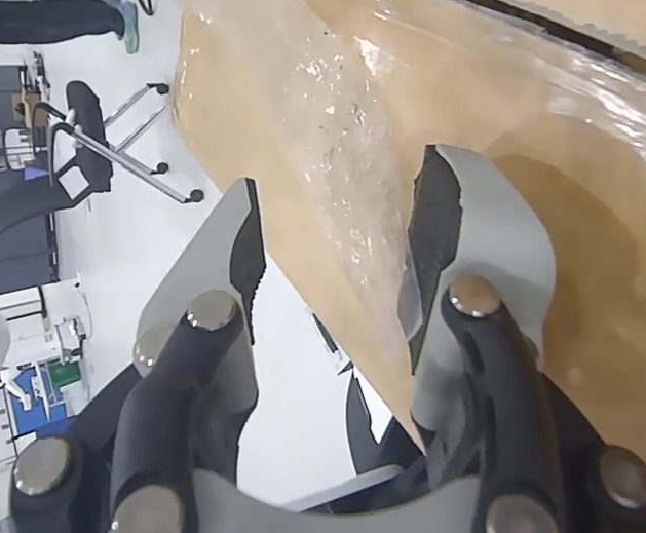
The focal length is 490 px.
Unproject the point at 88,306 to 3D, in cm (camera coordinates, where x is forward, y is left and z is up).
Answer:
(504.1, 232.5, -38.1)

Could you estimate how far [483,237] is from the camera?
3.31 inches

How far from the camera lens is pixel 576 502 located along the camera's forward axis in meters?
0.07

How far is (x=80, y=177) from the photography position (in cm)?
202.2

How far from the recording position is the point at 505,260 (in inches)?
3.27

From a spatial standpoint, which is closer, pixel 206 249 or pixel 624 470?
pixel 624 470

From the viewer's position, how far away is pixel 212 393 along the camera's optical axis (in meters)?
0.08

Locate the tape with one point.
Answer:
(335, 181)

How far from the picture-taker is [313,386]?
184.5 centimetres

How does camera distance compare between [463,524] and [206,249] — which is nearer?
[463,524]

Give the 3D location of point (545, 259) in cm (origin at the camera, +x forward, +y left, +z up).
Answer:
(8.5, -3.8, 0.1)

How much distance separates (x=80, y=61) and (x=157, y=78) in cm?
158.9

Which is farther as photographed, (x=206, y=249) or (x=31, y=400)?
(x=31, y=400)

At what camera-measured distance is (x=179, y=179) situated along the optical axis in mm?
2477

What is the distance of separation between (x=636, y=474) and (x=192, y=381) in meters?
0.06

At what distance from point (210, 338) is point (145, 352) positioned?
11 mm

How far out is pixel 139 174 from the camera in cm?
201.3

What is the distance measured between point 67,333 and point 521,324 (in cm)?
630.4
